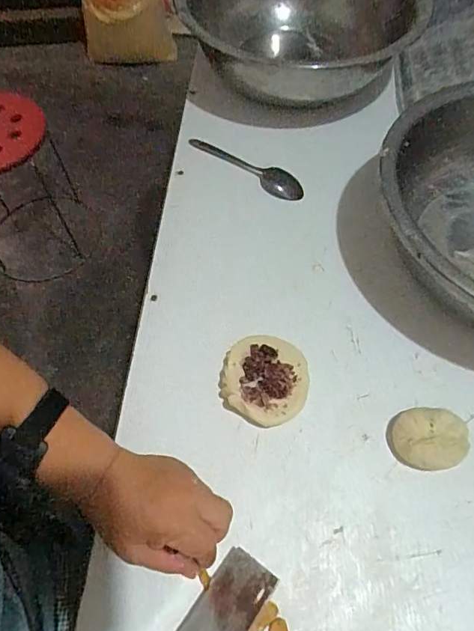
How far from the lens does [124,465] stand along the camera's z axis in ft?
1.185

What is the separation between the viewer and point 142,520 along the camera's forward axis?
34.0 centimetres

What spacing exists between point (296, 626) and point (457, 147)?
545mm

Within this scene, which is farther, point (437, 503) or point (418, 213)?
point (418, 213)

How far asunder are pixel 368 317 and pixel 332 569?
246 millimetres

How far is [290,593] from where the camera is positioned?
1.237 feet

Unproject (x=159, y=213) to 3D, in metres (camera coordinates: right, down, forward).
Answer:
(-0.101, -0.132, 0.571)

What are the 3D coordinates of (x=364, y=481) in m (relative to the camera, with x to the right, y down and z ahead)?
(0.118, 0.153, 0.426)

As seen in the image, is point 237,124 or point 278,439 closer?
point 278,439

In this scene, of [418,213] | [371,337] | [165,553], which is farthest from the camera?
[418,213]

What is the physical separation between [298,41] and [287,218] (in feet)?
1.300

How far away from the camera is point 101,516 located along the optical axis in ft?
1.143

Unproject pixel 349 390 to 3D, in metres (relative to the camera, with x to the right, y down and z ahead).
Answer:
(0.114, 0.076, 0.463)

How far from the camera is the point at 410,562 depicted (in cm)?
39.3

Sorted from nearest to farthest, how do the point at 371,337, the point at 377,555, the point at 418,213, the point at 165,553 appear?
1. the point at 165,553
2. the point at 377,555
3. the point at 371,337
4. the point at 418,213

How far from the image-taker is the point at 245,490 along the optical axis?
1.367 feet

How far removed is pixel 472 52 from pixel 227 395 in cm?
60.0

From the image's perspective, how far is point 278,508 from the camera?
1.348 ft

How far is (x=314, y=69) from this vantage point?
1.823 feet

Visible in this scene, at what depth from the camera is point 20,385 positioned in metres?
0.349

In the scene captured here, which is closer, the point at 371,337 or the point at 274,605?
the point at 274,605

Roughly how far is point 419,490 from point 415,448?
0.137 ft

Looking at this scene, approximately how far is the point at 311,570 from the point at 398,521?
0.089 meters
